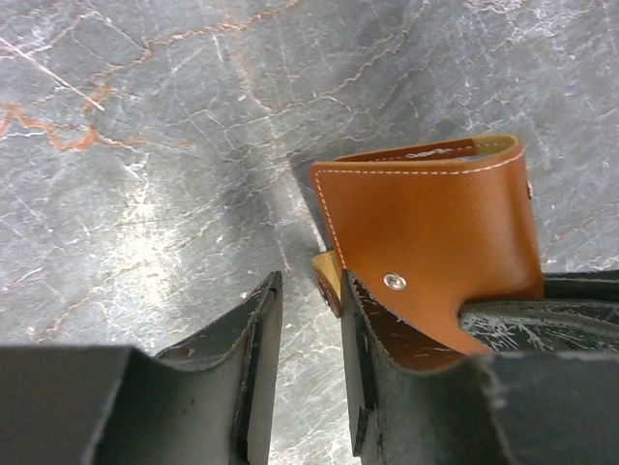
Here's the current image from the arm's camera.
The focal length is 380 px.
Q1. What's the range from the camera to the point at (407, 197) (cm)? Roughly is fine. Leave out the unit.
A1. 12

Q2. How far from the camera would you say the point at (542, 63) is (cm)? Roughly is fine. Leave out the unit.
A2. 18

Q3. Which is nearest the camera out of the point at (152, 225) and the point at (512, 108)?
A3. point at (152, 225)

